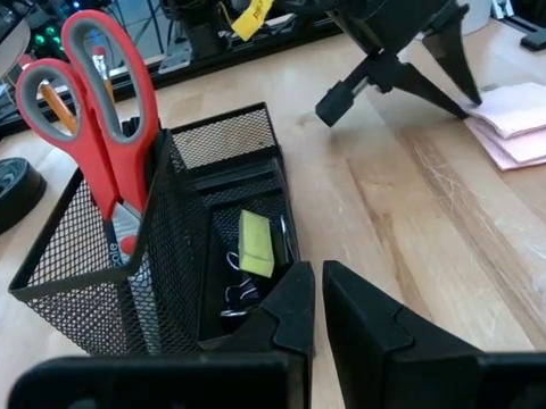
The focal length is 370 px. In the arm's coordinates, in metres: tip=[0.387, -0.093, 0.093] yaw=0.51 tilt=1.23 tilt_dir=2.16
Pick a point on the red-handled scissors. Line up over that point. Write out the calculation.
Red-handled scissors: at (100, 126)
Where the gripper would land: (348, 407)
Error right in the image: about -0.096 m
Error up in the image: about 0.092 m
Image right, in the arm's axes = (cos(yaw), sin(yaw)) = (cos(0.51), sin(0.51)) = (0.873, 0.488)
Image up, in the arm's axes = (-sin(yaw), cos(yaw)) = (-0.488, 0.873)
Move = error right * image right + error up * image up = -0.096 * (0.873, 0.488) + 0.092 * (-0.488, 0.873) = (-0.129, 0.033) m
Target = tip + move = (0.387, -0.093) + (-0.129, 0.033) = (0.258, -0.060) m
Length of the move = sqrt((-0.129)^2 + 0.033^2) = 0.133 m
Lined up before the move (within 0.02 m)? 0.133 >= 0.02, so no
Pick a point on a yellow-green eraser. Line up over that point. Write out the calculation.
Yellow-green eraser: at (256, 241)
Where the gripper would land: (348, 407)
Error right in the image: about -0.041 m
Error up in the image: about 0.087 m
Image right, in the arm's axes = (cos(yaw), sin(yaw)) = (cos(0.51), sin(0.51)) = (0.873, 0.488)
Image up, in the arm's axes = (-sin(yaw), cos(yaw)) = (-0.488, 0.873)
Move = error right * image right + error up * image up = -0.041 * (0.873, 0.488) + 0.087 * (-0.488, 0.873) = (-0.078, 0.056) m
Target = tip + move = (0.387, -0.093) + (-0.078, 0.056) = (0.309, -0.037) m
Length of the move = sqrt((-0.078)^2 + 0.056^2) = 0.096 m
Lined up before the move (within 0.02 m)? 0.096 >= 0.02, so no
